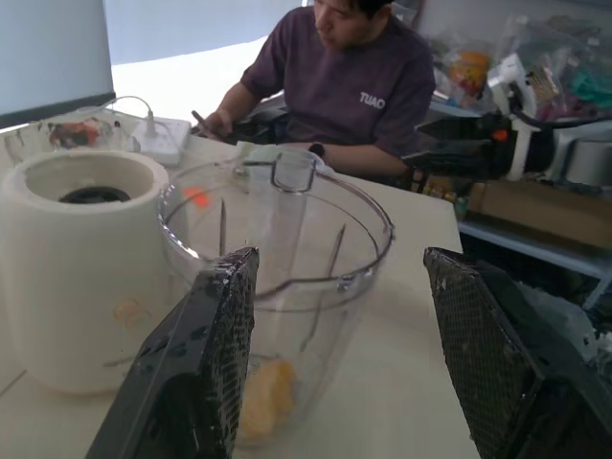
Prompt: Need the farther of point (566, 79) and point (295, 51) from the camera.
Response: point (566, 79)

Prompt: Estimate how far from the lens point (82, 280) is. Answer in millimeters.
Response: around 243 mm

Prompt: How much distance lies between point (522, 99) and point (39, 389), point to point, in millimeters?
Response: around 495 mm

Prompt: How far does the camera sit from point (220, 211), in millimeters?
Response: around 270 mm

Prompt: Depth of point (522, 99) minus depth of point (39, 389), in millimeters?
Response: around 84 mm

